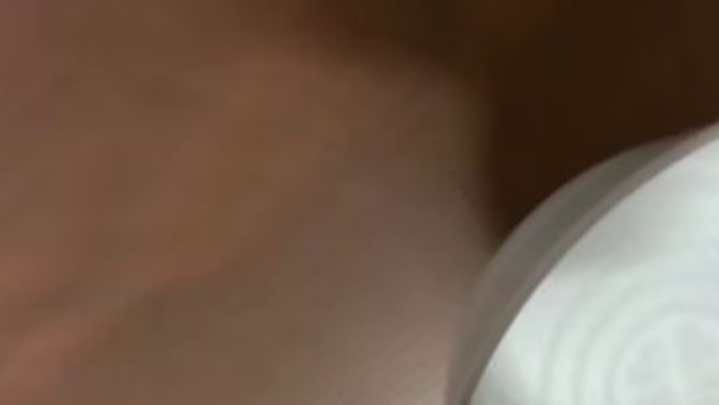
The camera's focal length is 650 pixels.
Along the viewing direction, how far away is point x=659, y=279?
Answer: approximately 14.4 cm
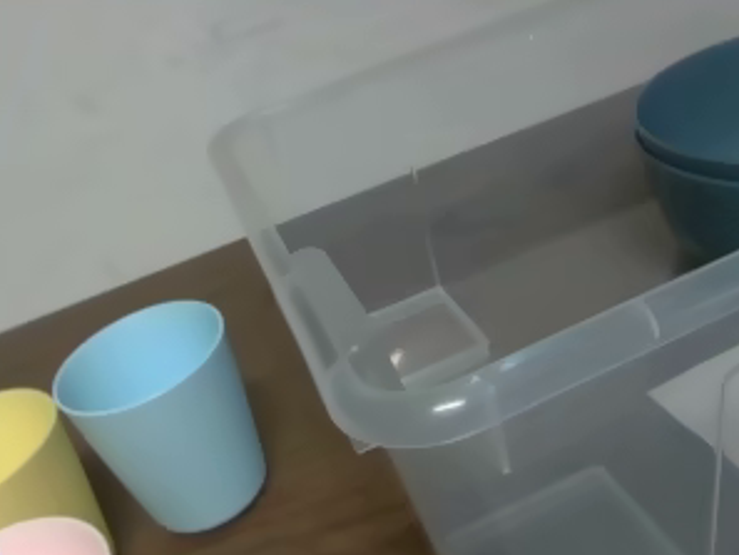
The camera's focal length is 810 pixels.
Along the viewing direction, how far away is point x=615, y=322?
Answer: approximately 18.5 cm
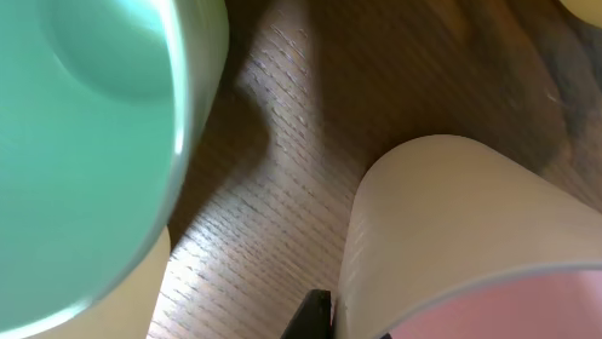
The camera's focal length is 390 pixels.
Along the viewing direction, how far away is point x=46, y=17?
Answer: approximately 11.3 cm
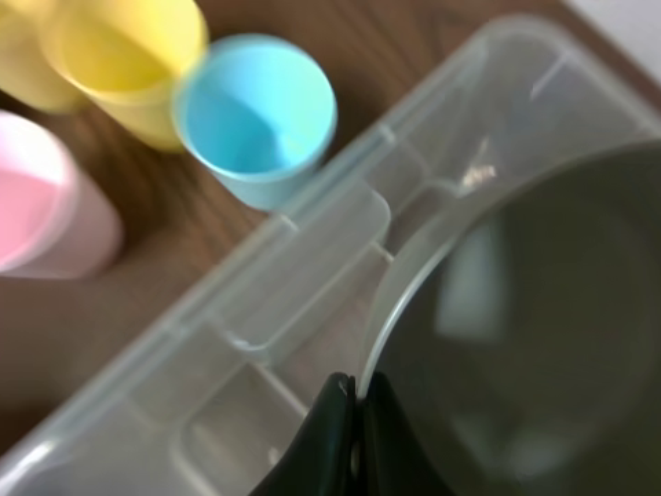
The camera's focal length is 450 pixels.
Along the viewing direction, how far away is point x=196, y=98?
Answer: approximately 22.5 cm
